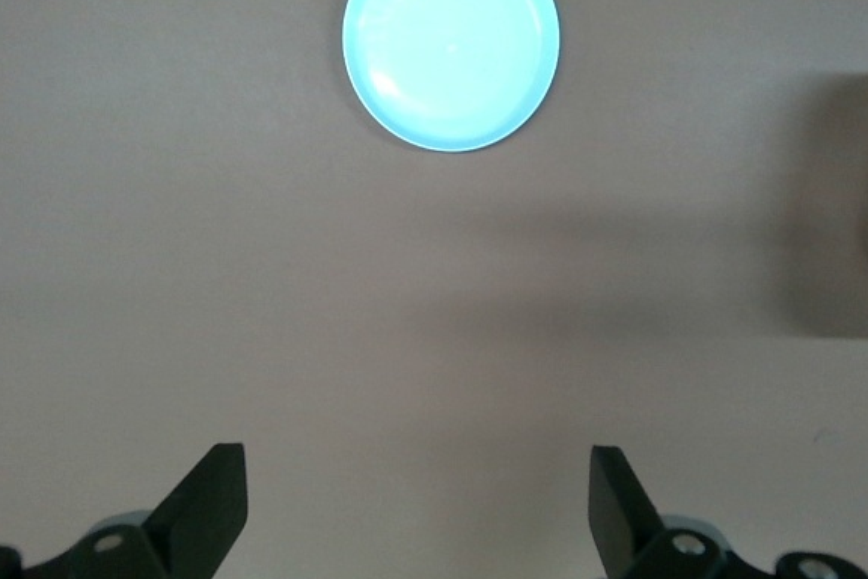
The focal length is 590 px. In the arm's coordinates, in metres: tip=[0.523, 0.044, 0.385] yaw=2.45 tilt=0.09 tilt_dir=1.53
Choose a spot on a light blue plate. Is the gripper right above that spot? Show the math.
Light blue plate: pixel (451, 26)
Spot straight below the gripper: (421, 260)
Offset right in the image ≈ 0.032 m
Offset up in the image ≈ 0.207 m
Image right, in the arm's axes = (cos(yaw), sin(yaw)) = (cos(2.45), sin(2.45)) = (-0.770, 0.638)
Image up, in the arm's axes = (-sin(yaw), cos(yaw)) = (-0.638, -0.770)
Move = offset right × image right + offset up × image up = 0.032 × (-0.770, 0.638) + 0.207 × (-0.638, -0.770) = (-0.157, -0.139) m
Goal = tip + move = (0.523, 0.044) + (-0.157, -0.139) = (0.366, -0.095) m
Length of the move = √((-0.157)² + (-0.139)²) = 0.210 m
Lined up (within 0.02 m)? 0.210 ≥ 0.02, so no
